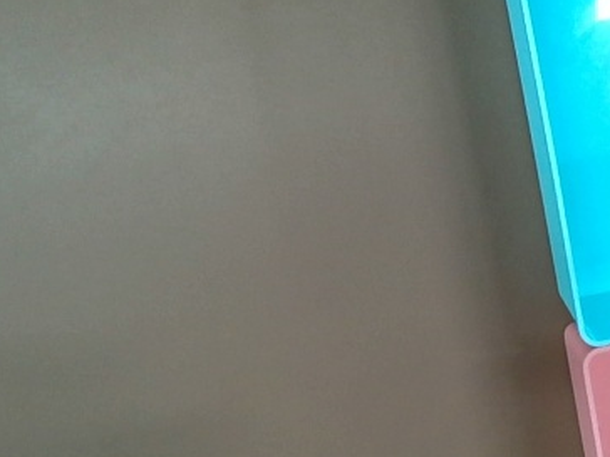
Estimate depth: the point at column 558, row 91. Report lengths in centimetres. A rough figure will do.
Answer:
53 cm
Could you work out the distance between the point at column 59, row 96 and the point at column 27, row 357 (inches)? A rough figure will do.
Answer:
9 in
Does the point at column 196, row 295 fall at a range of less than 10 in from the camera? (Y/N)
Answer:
N
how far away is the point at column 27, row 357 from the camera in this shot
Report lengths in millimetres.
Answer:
615 mm
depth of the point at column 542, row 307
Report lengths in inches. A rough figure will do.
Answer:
21 in
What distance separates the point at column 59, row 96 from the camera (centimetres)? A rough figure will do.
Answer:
58 cm
